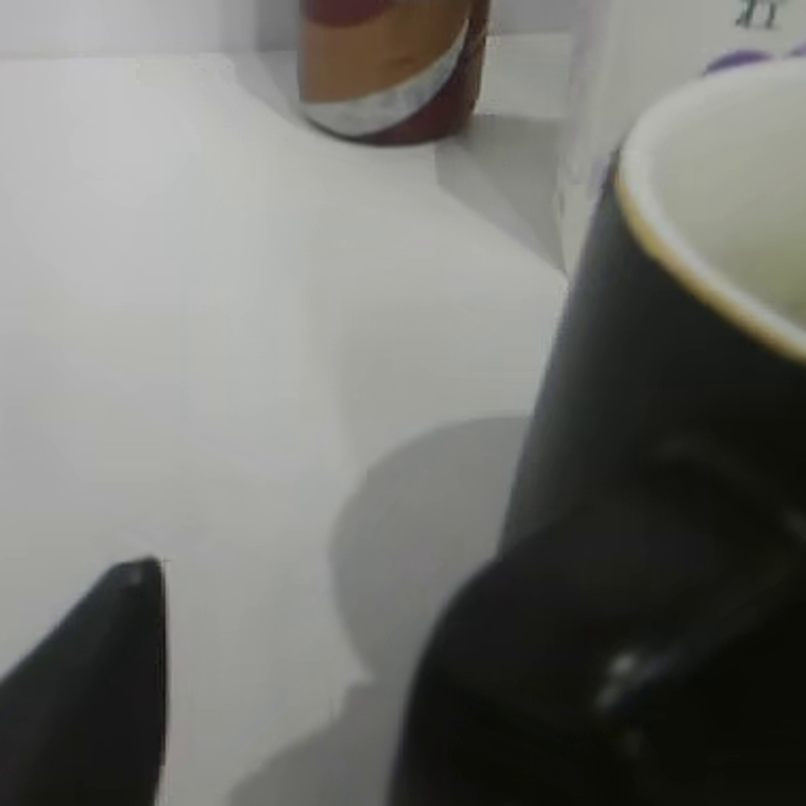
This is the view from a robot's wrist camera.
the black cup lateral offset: Right by 3.0 cm
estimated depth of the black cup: 8.4 cm
